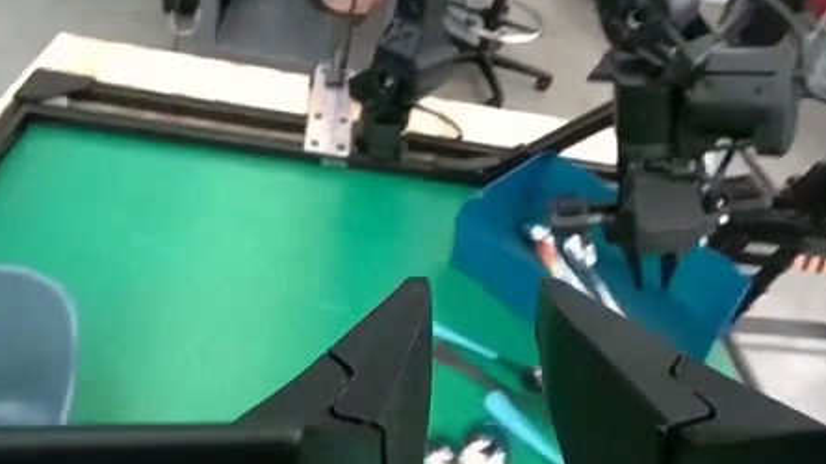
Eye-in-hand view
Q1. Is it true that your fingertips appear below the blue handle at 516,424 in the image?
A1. No.

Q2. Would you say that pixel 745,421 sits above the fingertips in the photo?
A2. No.

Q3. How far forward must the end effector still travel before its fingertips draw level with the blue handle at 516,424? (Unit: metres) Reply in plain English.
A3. The approach depth from the fingertips to the blue handle at 516,424 is about 0.293 m.

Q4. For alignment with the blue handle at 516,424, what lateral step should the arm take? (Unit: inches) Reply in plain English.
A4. The side offset from the fingertips to the blue handle at 516,424 works out to 2.3 in to the right.

